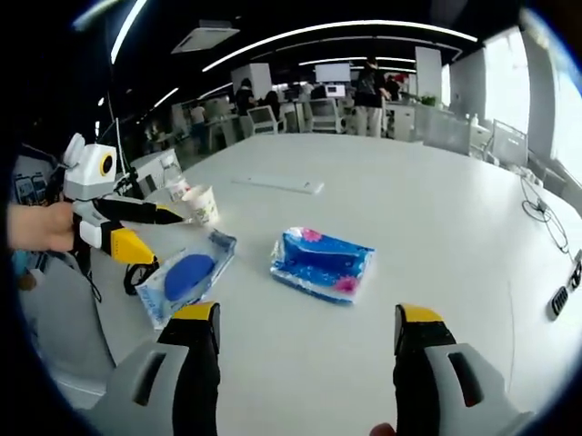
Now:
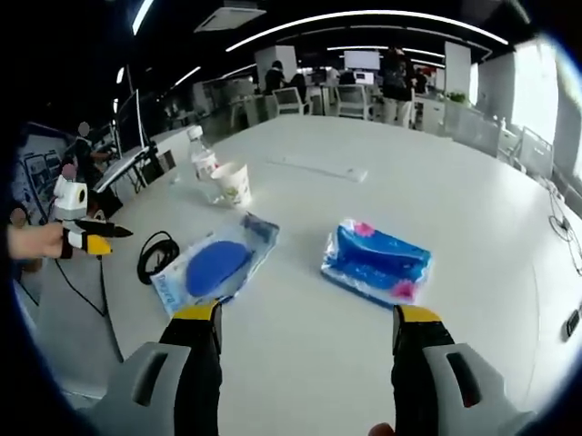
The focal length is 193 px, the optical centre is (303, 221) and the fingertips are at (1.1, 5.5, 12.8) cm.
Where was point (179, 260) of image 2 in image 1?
[158, 272]
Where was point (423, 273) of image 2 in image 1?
[362, 269]
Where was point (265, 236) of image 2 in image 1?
[226, 247]
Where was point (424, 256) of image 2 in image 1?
[361, 253]
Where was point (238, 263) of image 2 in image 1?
[205, 272]
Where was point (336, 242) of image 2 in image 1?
[283, 248]
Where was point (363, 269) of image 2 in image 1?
[307, 269]
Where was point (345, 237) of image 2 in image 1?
[289, 242]
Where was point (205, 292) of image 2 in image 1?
[179, 296]
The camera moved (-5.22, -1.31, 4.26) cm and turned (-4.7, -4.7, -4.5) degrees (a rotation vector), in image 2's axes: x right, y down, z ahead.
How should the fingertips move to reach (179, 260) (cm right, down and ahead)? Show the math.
Match in image 1: (158, 272)
Lens distortion: too large to triangulate
Depth ~ 26.4 cm
Right of the camera ~ -20.2 cm
Down from the camera ~ 6.3 cm
Offset = (right, down, depth) - fingertips = (-20.2, 6.3, 26.4) - (1.1, 5.5, 12.8) = (-21.3, 0.8, 13.6) cm
Between the fingers? no
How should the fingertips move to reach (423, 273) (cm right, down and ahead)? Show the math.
Match in image 1: (362, 269)
Lens distortion: too large to triangulate
Depth ~ 19.6 cm
Right of the camera ~ 14.7 cm
Down from the camera ~ 6.4 cm
Offset = (right, down, depth) - fingertips = (14.7, 6.4, 19.6) - (1.1, 5.5, 12.8) = (13.6, 0.9, 6.8) cm
Between the fingers? no
